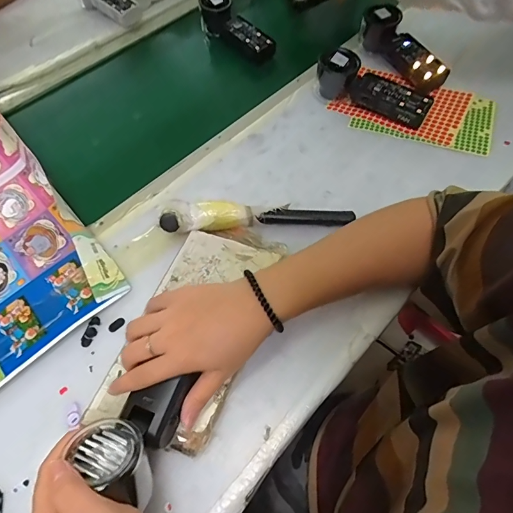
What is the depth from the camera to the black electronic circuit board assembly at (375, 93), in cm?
50.2
